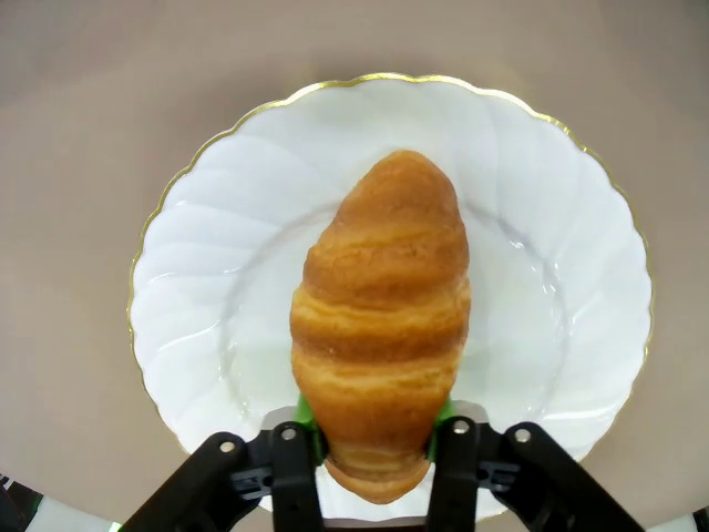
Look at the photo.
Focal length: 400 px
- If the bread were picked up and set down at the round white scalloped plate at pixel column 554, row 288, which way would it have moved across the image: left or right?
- Right.
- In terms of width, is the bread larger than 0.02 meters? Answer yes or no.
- Yes.
